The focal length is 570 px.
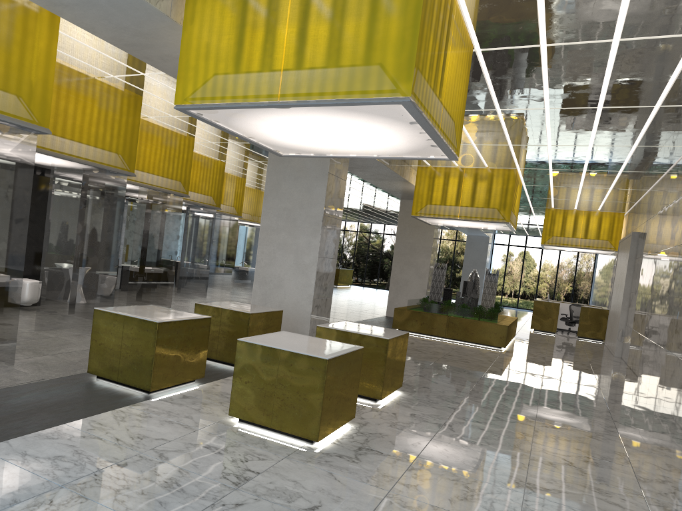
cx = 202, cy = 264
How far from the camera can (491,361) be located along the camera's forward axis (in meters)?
16.0

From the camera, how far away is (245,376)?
7589mm

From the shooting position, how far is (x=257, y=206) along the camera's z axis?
34.3m

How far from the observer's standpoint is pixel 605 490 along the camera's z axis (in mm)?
6808

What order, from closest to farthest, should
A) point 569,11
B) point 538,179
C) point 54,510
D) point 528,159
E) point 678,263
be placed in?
1. point 54,510
2. point 569,11
3. point 678,263
4. point 528,159
5. point 538,179

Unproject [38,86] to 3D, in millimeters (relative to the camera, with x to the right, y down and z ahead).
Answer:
(-2600, -2825, 9013)

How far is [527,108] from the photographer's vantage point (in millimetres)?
11640

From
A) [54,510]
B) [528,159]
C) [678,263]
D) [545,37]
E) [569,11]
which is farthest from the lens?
[528,159]

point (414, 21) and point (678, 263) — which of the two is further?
point (678, 263)

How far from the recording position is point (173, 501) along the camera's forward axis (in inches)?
205

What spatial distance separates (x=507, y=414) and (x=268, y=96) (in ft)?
23.9

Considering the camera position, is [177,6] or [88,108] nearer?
[177,6]

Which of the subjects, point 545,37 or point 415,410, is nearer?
point 545,37

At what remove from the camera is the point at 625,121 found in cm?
1176

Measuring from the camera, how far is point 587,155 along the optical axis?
50.6 ft

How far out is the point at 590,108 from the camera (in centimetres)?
1120

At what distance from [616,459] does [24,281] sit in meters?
12.9

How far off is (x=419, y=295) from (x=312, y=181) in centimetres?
1411

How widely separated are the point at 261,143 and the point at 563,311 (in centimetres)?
2689

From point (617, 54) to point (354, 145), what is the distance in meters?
4.06

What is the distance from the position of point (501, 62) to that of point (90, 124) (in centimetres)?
837

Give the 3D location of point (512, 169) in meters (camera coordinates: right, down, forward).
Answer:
(9.98, -3.06, 18.31)

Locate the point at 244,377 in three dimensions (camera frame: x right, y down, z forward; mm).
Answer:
(545, 1518, 7601)
